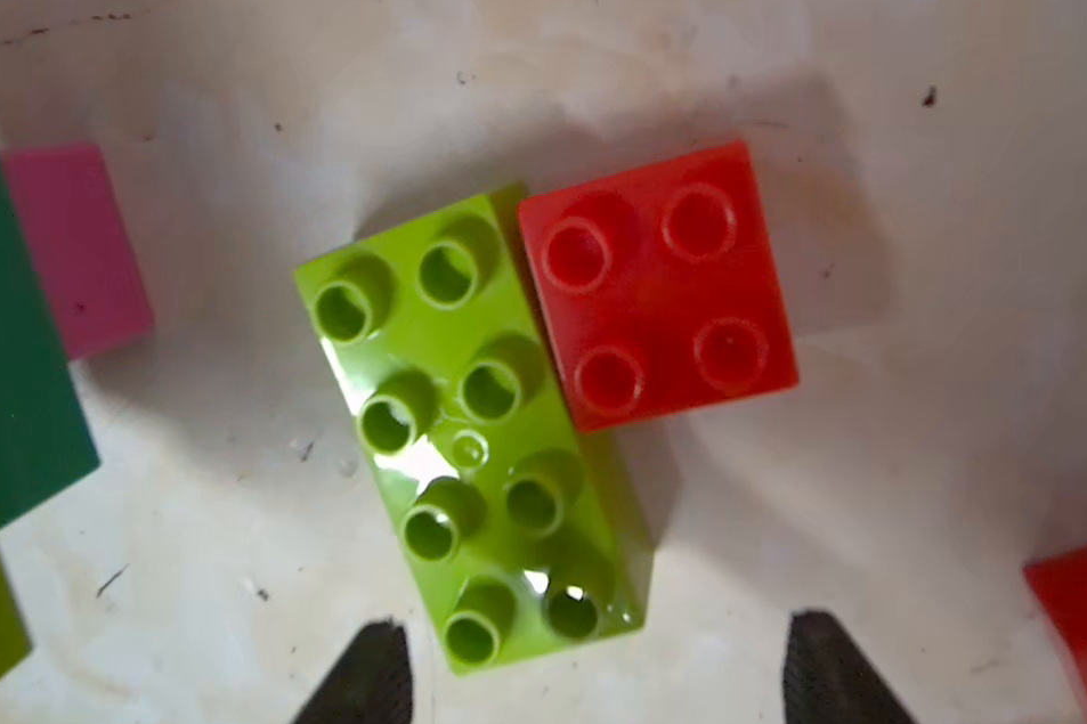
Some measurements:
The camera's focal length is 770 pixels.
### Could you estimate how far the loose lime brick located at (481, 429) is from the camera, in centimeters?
approx. 10.9 centimeters

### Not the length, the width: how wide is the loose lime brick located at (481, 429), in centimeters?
approx. 3.1 centimeters

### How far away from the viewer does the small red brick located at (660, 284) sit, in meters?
approx. 0.101 meters

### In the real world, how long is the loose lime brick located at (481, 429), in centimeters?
approx. 6.0 centimeters

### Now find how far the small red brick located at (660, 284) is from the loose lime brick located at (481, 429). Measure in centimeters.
approx. 3.2 centimeters

